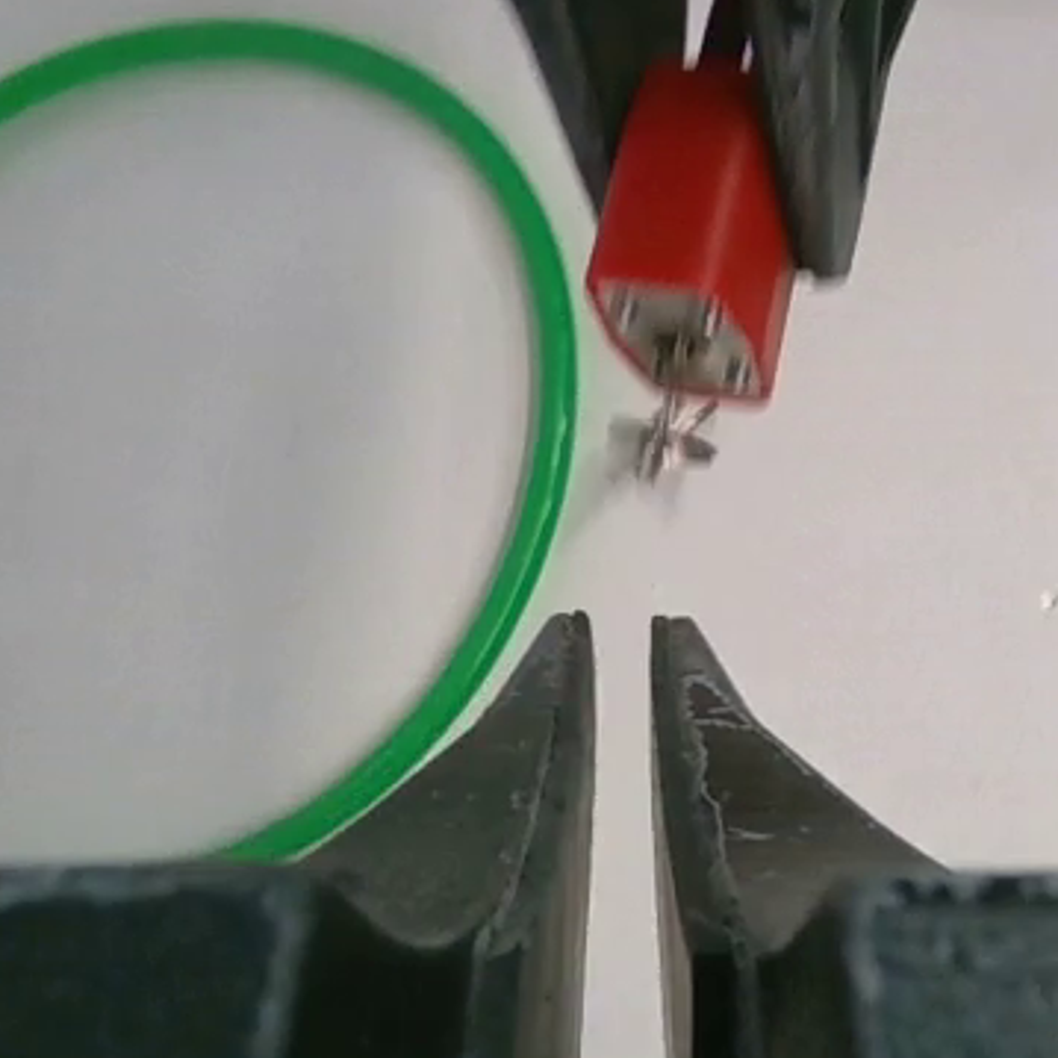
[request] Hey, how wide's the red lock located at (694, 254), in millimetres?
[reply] 22 mm
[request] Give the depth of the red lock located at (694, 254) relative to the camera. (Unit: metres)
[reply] 0.140 m
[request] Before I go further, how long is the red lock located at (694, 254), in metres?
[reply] 0.039 m
